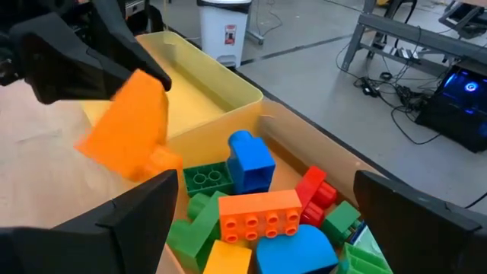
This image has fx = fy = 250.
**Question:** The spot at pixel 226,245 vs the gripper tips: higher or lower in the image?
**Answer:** In the image, the spot at pixel 226,245 appears lower than the gripper tips.

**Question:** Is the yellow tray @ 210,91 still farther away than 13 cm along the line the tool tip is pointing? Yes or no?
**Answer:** yes

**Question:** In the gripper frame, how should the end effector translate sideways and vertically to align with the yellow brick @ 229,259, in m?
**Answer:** It's 0.023 m to the left and 0.101 m down.

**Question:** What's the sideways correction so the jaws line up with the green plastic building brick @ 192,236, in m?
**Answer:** 0.054 m to the left, approximately.

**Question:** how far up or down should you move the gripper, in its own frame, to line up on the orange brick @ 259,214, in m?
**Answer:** It's 0.066 m down in the gripper's frame.

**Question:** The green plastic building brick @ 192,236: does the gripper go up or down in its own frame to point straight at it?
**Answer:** Go down.

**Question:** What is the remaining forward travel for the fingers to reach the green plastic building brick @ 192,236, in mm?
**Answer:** The green plastic building brick @ 192,236: 63 mm.

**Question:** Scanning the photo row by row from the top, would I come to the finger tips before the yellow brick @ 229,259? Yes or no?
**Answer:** Yes.

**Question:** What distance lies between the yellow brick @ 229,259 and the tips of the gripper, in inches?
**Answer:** Around 4.5 in, I'd say.

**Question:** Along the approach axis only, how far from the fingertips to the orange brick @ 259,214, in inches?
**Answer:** Still 2.4 in.

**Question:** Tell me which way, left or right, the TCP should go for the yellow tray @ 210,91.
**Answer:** That's left.

